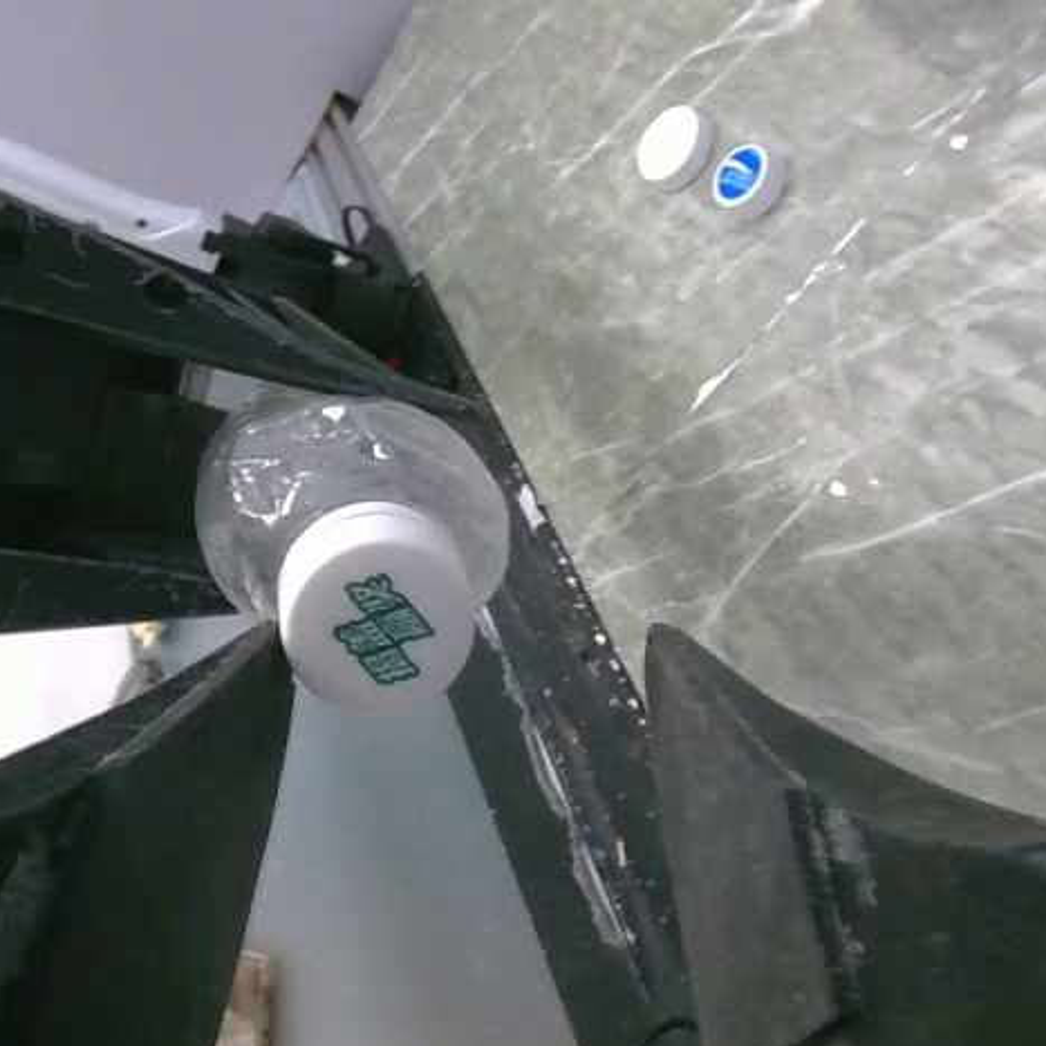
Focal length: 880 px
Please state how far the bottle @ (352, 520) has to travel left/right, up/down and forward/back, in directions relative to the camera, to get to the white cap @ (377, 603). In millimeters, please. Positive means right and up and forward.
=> (+4, -12, -3)
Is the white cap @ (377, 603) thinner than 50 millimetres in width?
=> Yes.
